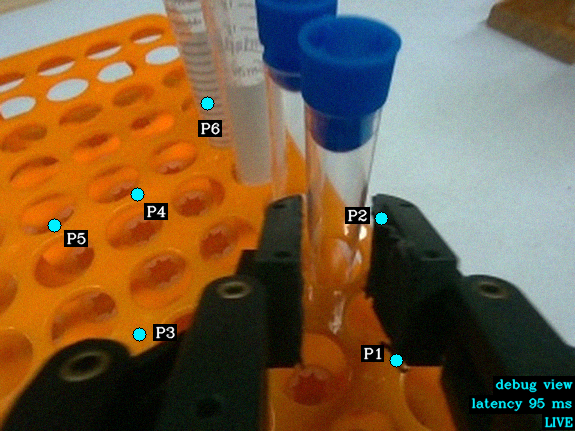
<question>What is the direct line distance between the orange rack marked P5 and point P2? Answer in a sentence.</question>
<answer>The real-world distance between the orange rack marked P5 and point P2 is approximately 11 centimeters.</answer>
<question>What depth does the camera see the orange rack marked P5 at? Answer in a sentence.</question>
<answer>From the look of it, the orange rack marked P5 is 13 centimeters from the camera.</answer>
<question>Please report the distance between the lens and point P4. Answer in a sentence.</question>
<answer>Along the camera's viewing axis, point P4 is 13 centimeters out.</answer>
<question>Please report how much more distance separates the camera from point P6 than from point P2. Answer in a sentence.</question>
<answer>The depth of point P6 exceeds that of point P2 by 5 centimeters.</answer>
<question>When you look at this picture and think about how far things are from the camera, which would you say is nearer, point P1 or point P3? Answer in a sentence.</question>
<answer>Between point P1 and point P3, the one closer to the camera is point P1.</answer>
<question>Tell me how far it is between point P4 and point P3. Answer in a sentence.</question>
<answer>The direct distance between point P4 and point P3 works out to 5 centimeters.</answer>
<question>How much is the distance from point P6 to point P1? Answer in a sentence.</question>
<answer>Measured in 3D, the distance from point P6 to point P1 is 10 centimeters.</answer>
